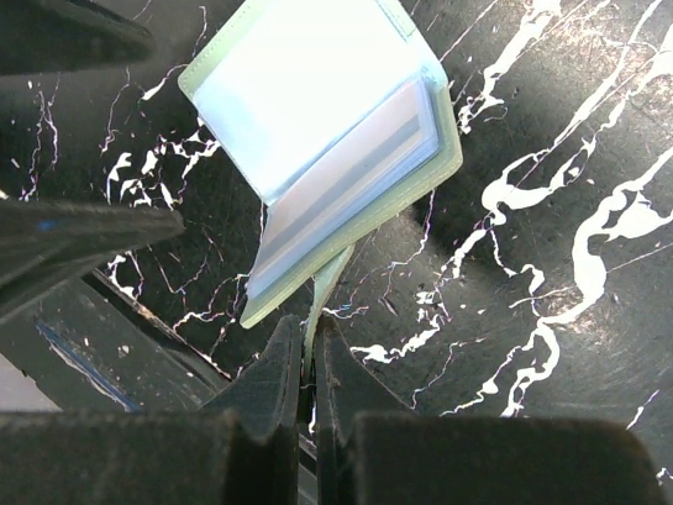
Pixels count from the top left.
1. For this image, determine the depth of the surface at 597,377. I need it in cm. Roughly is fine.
22 centimeters.
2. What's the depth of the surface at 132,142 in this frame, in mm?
266 millimeters.
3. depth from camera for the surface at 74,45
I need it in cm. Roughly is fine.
17 centimeters.
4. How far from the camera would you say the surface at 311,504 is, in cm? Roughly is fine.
10 centimeters.
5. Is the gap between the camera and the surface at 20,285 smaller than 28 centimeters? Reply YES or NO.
YES.
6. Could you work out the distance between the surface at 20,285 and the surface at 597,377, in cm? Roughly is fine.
23 centimeters.
